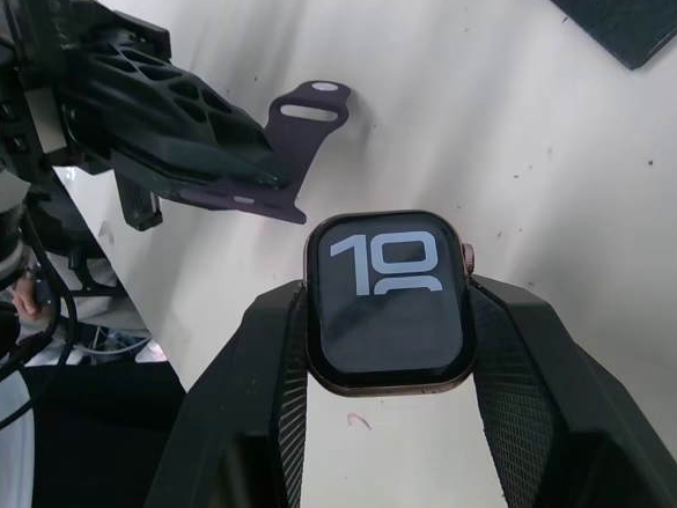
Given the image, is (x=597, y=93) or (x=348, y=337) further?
(x=597, y=93)

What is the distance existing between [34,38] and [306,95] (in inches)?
3.88

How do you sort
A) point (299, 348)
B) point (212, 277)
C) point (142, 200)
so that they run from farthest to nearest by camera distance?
point (212, 277)
point (142, 200)
point (299, 348)

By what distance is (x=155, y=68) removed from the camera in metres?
0.128

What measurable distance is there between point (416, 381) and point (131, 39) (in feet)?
0.445

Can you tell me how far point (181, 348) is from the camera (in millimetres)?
272

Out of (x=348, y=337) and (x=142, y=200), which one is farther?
(x=142, y=200)

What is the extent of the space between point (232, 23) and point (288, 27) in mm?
64

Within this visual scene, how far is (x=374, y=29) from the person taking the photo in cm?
17.9

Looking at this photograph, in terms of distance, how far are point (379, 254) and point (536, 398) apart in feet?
0.142

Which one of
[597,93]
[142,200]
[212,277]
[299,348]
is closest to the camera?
[299,348]

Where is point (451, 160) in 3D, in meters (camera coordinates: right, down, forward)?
(0.037, -0.031, 0.148)

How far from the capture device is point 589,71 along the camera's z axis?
0.393 ft

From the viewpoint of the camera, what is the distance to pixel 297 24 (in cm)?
21.9

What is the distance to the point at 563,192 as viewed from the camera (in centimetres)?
12.1

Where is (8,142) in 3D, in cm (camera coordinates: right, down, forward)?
(-9.3, -3.1, 12.7)

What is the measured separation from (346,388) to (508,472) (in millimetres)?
31

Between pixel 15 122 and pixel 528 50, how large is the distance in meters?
0.148

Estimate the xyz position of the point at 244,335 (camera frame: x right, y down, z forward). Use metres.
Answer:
(-0.015, 0.013, 0.074)

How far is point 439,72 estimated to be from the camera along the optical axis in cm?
15.5

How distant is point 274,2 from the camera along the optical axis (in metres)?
0.236

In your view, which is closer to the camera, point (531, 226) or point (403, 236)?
point (403, 236)

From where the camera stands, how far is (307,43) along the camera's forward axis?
8.31 inches
